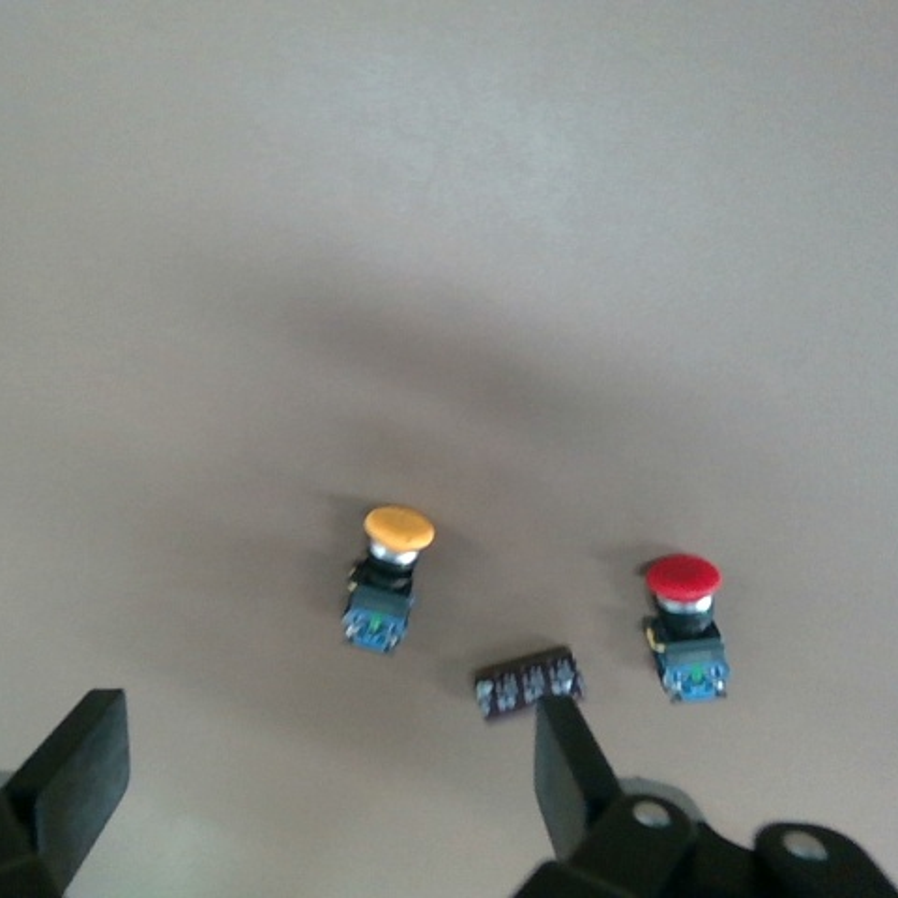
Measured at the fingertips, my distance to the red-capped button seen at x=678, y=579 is 11.7 in.
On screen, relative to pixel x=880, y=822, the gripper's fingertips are higher.
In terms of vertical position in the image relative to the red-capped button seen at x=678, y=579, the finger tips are further down.
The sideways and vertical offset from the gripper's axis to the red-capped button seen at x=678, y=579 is 7.0 in right and 1.6 in down.
